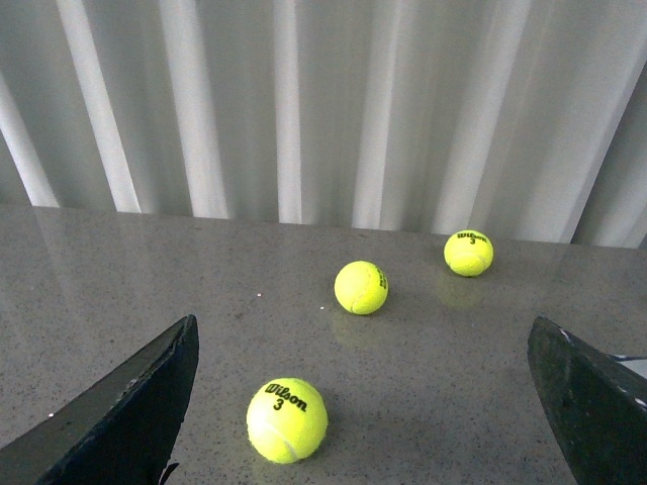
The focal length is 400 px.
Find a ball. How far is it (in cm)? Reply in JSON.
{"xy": [286, 411], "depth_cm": 32.4}
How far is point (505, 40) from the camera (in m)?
0.545
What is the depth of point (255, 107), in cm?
63.8
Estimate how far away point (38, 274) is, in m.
0.561
